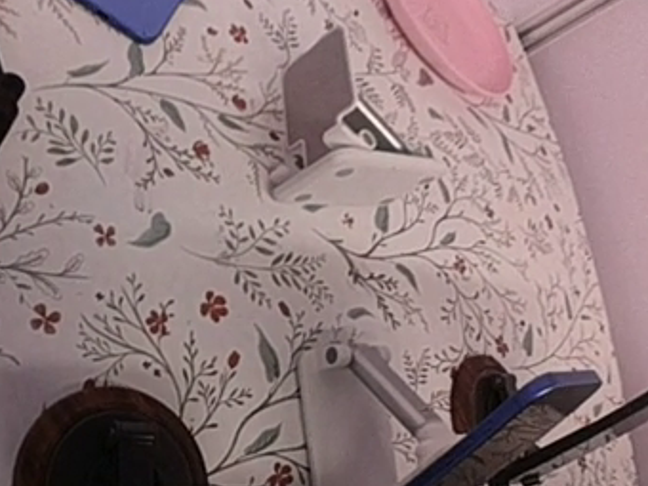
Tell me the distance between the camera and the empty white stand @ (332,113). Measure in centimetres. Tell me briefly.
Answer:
Looks like 38.5 centimetres.
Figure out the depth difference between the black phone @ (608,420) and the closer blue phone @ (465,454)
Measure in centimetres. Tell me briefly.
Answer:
Roughly 9.8 centimetres farther from the camera.
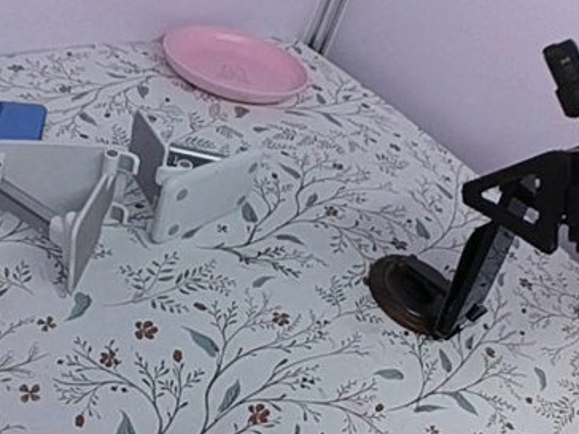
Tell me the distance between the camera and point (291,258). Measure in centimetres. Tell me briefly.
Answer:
Looks like 46.4 centimetres.
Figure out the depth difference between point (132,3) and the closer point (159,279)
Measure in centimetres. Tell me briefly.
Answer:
Roughly 26.3 centimetres farther from the camera.
